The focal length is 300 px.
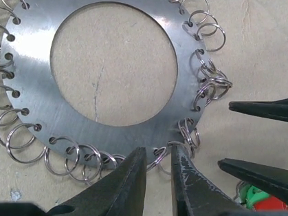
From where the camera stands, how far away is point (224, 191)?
0.211 m

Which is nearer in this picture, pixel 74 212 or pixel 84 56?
pixel 74 212

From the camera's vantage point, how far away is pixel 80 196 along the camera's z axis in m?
0.087

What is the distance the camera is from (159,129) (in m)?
0.203

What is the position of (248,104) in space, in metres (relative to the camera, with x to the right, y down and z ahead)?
(0.060, -0.002, 0.163)

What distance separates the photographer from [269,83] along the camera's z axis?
0.240m

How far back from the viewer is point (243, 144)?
0.222 metres

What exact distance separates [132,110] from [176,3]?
0.297 feet

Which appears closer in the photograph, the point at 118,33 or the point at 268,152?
the point at 118,33

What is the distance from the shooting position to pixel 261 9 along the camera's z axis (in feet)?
0.823

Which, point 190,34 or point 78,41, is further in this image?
point 190,34

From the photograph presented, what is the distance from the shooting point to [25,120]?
180mm

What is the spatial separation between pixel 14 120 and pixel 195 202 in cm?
13.5

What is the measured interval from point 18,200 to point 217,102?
145 mm

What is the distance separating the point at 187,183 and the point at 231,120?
0.460 ft

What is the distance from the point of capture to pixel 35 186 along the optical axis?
0.176 metres

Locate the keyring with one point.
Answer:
(106, 11)

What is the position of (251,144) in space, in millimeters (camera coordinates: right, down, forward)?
(84, 28, 224)
